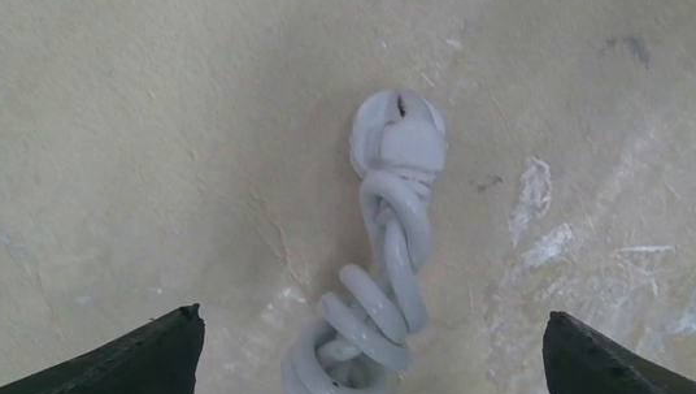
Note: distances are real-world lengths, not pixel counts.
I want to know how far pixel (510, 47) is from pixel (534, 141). 0.034 m
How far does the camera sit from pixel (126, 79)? 0.201 m
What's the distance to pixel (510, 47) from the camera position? 0.194 m
